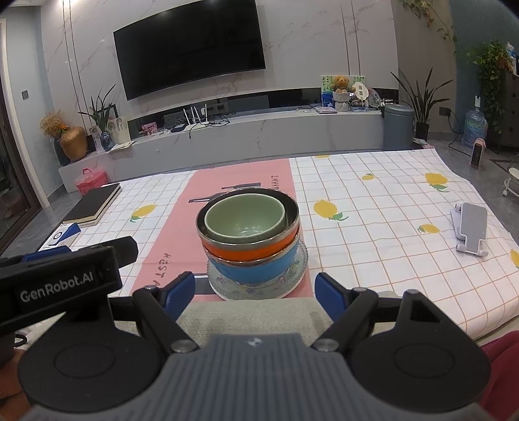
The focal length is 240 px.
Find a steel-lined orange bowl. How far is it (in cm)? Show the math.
Position in the image: (262, 249)
Edge pixels: (197, 232), (299, 216)
Size in pixels = sqrt((299 - 197)**2 + (232 - 216)**2) = 103 px
True size ~ 11.6 cm
Depth = focal length * true size / size in pixels = 240 * 11.6 / 103 = 27.0 cm
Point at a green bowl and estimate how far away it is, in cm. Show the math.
Position in the image: (244, 218)
Edge pixels: (204, 223), (285, 213)
Size in pixels = sqrt((285 - 204)**2 + (223 - 213)**2) = 82 px
True size ~ 9.4 cm
Depth = focal length * true size / size in pixels = 240 * 9.4 / 82 = 27.5 cm
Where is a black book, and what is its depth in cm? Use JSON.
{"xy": [94, 203], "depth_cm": 61.5}
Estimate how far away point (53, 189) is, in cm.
196.2
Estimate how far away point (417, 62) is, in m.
1.430
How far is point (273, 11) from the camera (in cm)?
134.9
